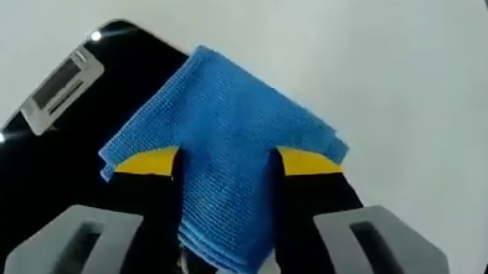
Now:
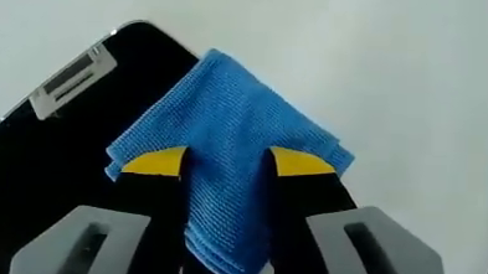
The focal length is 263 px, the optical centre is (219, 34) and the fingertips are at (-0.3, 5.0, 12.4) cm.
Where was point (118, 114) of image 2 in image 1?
[111, 118]
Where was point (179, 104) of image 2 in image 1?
[168, 104]
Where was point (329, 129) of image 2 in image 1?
[324, 119]
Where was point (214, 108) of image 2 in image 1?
[206, 106]
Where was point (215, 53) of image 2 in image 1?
[203, 50]
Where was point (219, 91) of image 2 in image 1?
[209, 89]
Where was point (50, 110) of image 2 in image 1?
[46, 125]
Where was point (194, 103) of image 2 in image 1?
[184, 102]
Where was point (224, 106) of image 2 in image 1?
[216, 103]
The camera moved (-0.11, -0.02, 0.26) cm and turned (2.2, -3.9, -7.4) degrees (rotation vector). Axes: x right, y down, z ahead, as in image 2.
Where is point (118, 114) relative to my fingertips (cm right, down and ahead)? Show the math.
In image 1: (111, 118)
Lens distortion: too large to triangulate
Depth ~ 14.3 cm
Right of the camera ~ -6.0 cm
Down from the camera ~ 4.8 cm
Offset = (right, down, depth) - fingertips = (-6.0, 4.8, 14.3) - (-0.3, 5.0, 12.4) = (-5.7, -0.2, 1.9) cm
Between the fingers? no
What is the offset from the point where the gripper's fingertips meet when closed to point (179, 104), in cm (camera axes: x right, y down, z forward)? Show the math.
In image 1: (168, 104)
Lens distortion: small
With the camera's turn undone = (168, 104) rotated by (-2.2, 3.9, 7.4) degrees = (177, 108)
Disparity in y = 108 - 104 = 4 px, too small to triangulate
Depth ~ 12.7 cm
Right of the camera = (x - centre x) * depth / focal length = (179 - 219) * 12.7 / 263 = -1.9 cm
Down from the camera = (y - centre y) * depth / focal length = (104 - 34) * 12.7 / 263 = 3.4 cm
Offset = (right, down, depth) - fingertips = (-1.9, 3.4, 12.7) - (-0.3, 5.0, 12.4) = (-1.6, -1.6, 0.3) cm
Between the fingers? maybe
